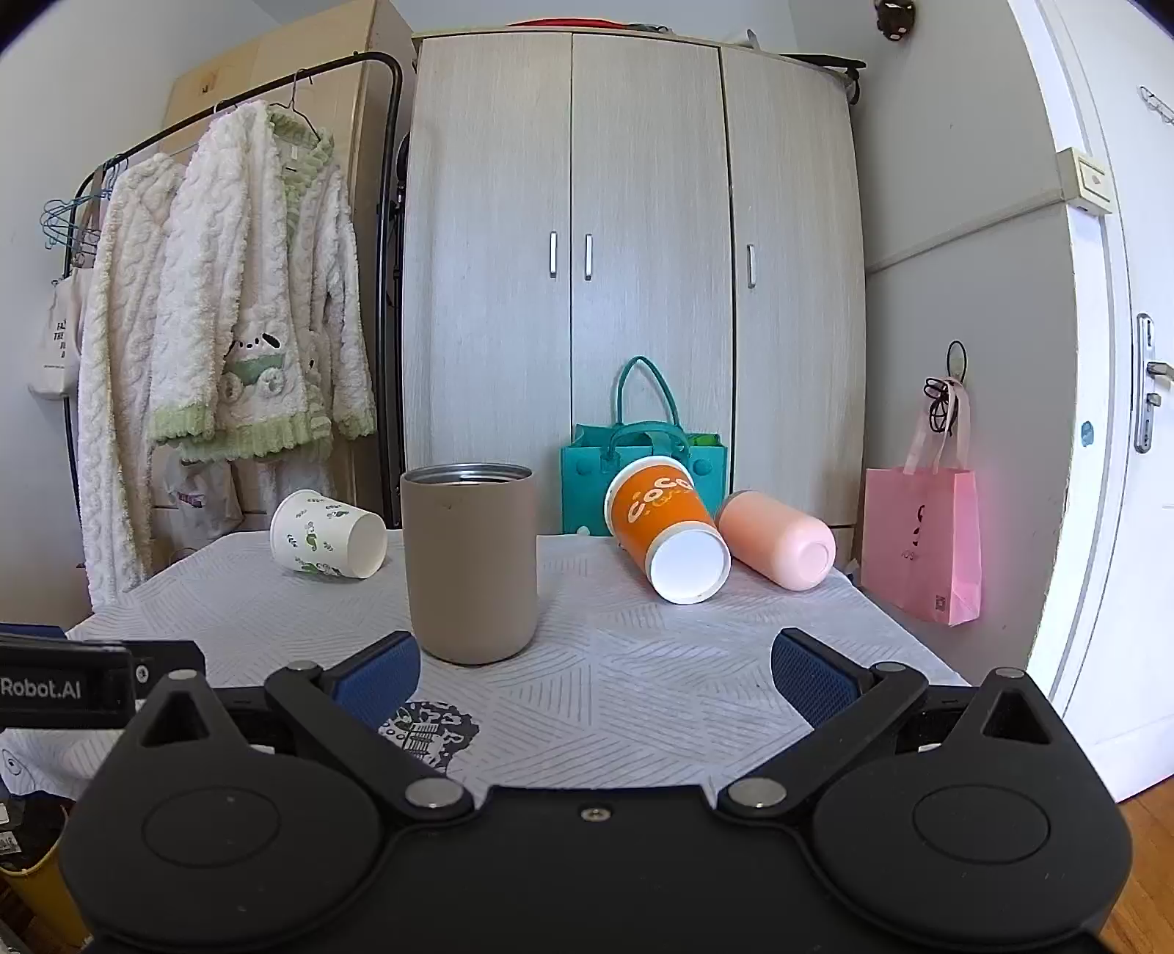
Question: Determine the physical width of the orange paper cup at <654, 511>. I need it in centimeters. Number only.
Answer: 6.8

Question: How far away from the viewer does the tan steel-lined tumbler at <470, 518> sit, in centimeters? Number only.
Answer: 26.5

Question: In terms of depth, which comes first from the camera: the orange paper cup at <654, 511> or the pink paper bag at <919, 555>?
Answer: orange paper cup

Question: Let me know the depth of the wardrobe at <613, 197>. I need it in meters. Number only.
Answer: 1.007

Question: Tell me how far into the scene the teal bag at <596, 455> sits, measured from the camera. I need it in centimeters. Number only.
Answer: 93.1

